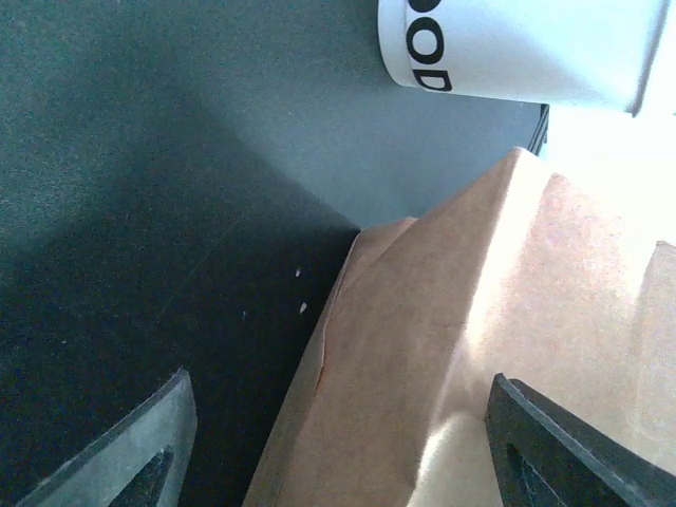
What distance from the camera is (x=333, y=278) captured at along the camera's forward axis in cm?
19.9

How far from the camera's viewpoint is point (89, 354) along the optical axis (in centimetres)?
10.5

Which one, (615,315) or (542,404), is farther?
(615,315)

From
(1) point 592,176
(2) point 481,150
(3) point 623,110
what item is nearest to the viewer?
(3) point 623,110

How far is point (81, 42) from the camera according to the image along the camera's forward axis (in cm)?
9.0

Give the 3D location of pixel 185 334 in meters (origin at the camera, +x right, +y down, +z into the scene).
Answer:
(-0.049, 0.025, 0.130)

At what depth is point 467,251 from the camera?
11.1 cm

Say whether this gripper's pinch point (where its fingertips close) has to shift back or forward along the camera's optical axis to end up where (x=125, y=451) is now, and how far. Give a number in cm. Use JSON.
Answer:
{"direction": "back", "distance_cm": 2.8}

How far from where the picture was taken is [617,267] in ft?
0.397

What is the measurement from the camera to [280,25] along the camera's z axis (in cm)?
13.7

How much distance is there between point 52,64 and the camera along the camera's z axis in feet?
0.282

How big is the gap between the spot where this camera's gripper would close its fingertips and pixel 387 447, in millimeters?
17

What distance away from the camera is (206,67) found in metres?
0.117

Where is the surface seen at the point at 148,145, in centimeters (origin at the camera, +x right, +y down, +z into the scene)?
(-5.0, -2.9, 10.7)

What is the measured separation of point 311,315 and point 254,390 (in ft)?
0.135

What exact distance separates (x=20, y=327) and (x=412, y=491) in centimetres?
9.3

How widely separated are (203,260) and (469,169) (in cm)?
27.5

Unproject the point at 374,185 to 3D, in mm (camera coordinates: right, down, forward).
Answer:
(18, -37, 214)

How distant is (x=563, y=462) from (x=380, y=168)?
0.563ft

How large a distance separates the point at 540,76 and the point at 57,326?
7.26 inches

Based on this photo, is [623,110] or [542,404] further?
[623,110]

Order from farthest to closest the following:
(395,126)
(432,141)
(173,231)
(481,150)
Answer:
(481,150)
(432,141)
(395,126)
(173,231)

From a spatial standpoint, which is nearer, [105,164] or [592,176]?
[105,164]

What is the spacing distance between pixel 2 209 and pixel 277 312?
0.329ft

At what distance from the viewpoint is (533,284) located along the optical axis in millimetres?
112

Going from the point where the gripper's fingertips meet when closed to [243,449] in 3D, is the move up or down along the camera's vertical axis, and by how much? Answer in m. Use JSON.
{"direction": "down", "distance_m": 0.045}

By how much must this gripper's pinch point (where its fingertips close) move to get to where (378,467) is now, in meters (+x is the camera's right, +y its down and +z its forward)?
(0.009, 0.017, 0.003)
